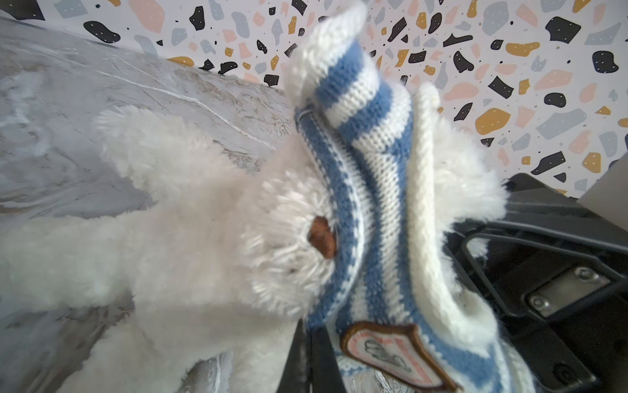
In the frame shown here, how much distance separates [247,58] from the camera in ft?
1.966

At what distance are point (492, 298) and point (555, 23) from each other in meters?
0.687

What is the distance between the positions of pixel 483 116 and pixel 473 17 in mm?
221

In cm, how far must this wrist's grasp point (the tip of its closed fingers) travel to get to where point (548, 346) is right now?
11.6

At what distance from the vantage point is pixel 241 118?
486mm

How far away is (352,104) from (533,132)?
2.249ft

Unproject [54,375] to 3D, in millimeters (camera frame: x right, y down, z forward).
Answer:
(-190, 116, 163)

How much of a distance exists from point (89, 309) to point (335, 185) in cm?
25.0

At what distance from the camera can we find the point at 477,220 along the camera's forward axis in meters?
0.089

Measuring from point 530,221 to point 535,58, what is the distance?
0.651 meters

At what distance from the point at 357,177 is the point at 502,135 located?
67.5 cm

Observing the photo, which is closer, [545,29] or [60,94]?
[60,94]

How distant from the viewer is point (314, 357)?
70 mm

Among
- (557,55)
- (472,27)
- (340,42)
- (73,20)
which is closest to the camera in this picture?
(340,42)

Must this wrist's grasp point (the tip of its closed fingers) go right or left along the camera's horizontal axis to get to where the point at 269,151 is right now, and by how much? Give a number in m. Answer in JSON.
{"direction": "left", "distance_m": 0.086}

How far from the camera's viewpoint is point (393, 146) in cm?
6.8

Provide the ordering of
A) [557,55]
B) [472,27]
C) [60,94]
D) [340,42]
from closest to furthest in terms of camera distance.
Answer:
[340,42], [60,94], [557,55], [472,27]

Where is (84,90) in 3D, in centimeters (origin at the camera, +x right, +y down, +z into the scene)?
(-32.0, -15.5, 31.4)

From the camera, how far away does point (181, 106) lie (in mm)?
405

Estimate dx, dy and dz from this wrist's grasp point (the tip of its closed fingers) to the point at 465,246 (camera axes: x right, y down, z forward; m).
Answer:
(0.071, -0.034, 0.005)

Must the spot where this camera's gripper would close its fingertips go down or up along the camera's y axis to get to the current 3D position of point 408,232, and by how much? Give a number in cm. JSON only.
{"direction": "up", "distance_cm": 4.3}

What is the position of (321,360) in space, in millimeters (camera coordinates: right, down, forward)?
(4, 45, 69)

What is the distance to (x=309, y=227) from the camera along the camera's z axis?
0.258 feet

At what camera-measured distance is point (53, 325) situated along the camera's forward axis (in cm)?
17.6

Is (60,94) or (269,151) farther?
(269,151)

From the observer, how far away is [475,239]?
0.331 feet
